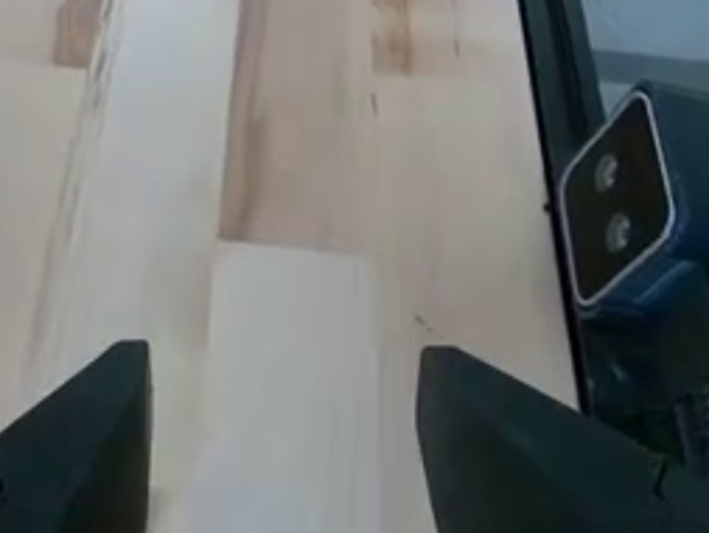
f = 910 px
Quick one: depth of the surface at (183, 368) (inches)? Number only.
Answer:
8.9
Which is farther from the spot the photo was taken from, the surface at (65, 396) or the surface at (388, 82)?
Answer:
surface at (388, 82)
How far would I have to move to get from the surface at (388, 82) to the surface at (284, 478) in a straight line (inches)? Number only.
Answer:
5.2
